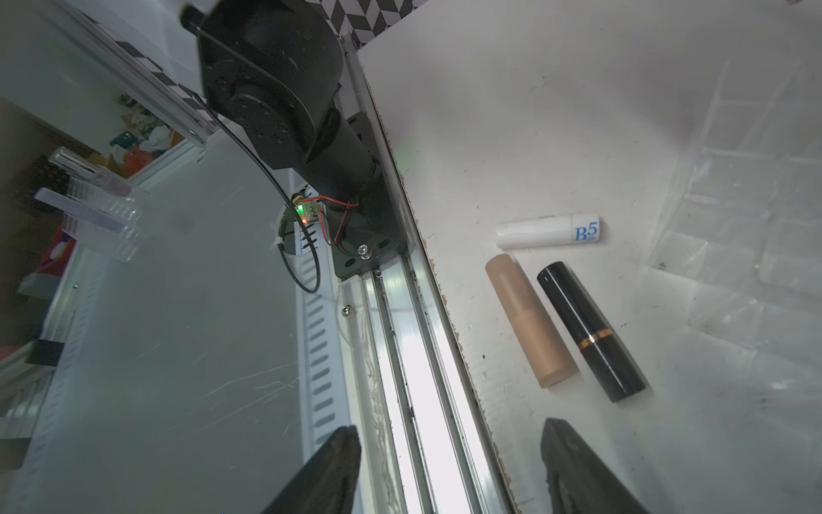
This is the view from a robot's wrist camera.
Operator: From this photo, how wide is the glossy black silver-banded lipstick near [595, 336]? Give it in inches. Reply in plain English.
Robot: The real-world width of the glossy black silver-banded lipstick near [595, 336] is close to 0.8 inches.
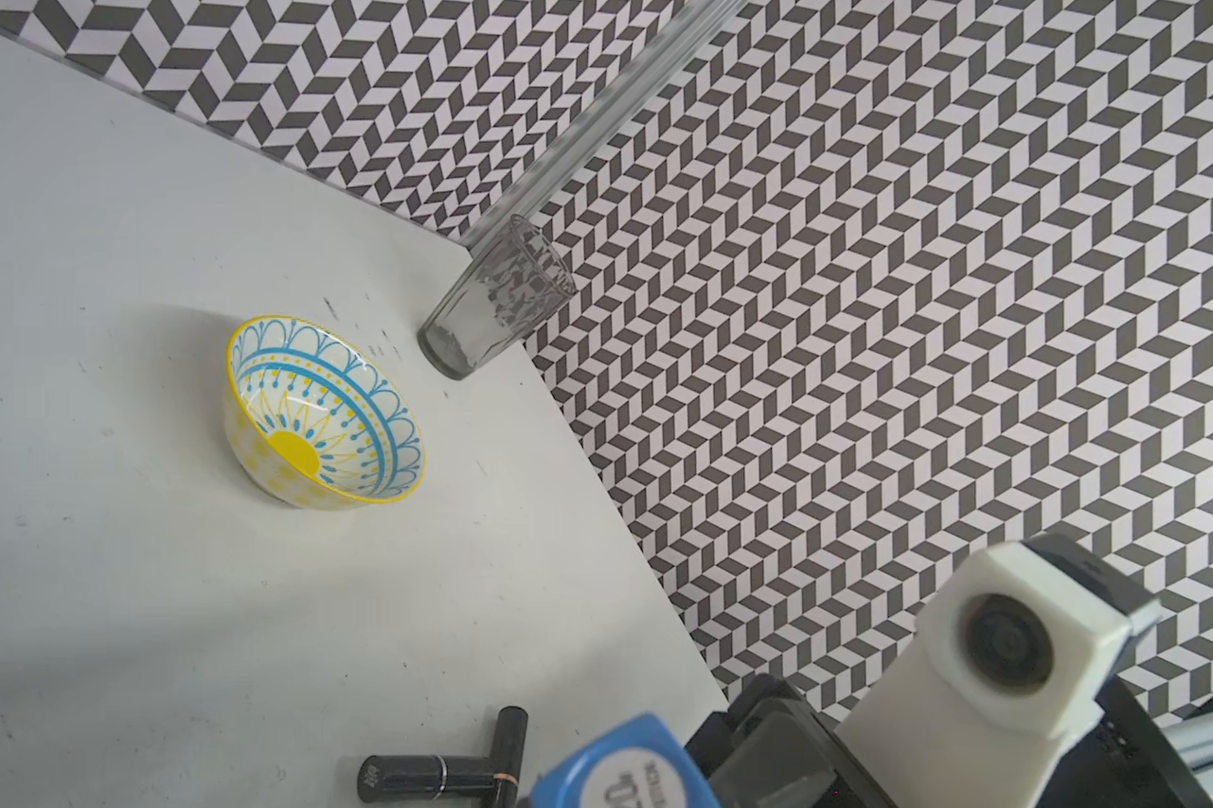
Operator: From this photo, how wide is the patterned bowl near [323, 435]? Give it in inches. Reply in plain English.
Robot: The real-world width of the patterned bowl near [323, 435] is close to 4.6 inches.
